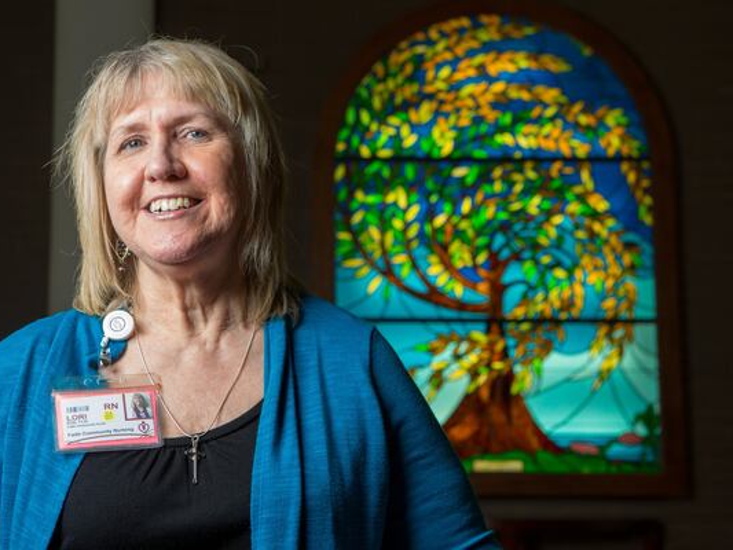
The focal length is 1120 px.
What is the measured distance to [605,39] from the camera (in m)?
5.40

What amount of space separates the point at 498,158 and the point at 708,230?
1.04 meters

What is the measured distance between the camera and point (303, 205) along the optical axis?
5.21m

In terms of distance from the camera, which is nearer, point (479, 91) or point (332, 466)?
point (332, 466)

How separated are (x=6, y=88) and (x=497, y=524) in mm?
3033

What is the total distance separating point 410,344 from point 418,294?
236 mm

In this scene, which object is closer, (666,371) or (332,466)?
(332,466)

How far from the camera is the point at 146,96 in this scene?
145 cm

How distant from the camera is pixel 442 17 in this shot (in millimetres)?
5442

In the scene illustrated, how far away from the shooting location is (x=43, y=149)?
17.1ft

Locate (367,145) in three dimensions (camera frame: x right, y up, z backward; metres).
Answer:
(0.01, 0.63, -5.41)

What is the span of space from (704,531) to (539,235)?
1534mm

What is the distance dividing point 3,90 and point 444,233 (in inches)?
86.0

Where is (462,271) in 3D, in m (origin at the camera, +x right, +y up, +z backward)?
(0.46, 0.02, -5.30)

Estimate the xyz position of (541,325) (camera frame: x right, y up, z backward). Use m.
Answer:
(0.82, -0.24, -5.30)

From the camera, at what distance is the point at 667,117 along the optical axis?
5375 mm

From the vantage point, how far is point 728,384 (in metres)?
5.18

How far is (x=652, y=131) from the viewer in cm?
537

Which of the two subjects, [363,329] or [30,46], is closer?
[363,329]

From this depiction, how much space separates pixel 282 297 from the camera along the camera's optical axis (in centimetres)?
155

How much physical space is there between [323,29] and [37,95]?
1.39 meters
